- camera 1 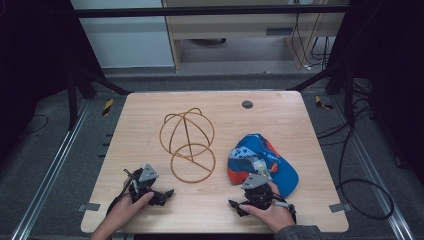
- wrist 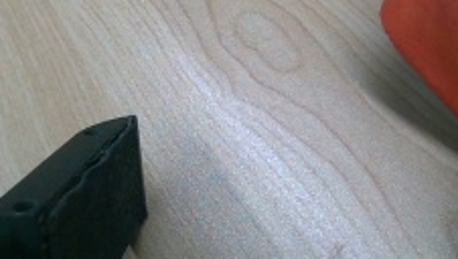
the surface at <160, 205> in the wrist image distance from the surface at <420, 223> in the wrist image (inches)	2.3
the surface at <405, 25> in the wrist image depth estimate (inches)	3.7
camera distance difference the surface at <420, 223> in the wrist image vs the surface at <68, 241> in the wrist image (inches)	1.1
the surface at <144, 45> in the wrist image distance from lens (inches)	5.0
